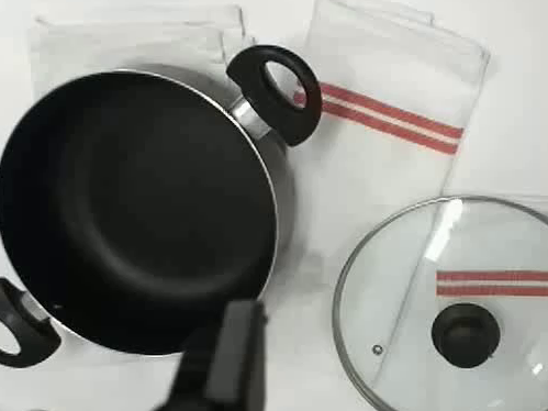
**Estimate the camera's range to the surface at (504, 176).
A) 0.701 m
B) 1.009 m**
A)

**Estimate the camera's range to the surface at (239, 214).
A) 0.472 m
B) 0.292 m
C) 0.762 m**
C)

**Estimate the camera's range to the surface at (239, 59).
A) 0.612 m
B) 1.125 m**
A)

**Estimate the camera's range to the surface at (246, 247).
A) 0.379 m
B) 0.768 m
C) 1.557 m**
B)

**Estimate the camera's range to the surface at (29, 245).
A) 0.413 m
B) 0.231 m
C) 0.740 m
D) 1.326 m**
C)

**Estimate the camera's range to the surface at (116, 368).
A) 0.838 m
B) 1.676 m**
A)

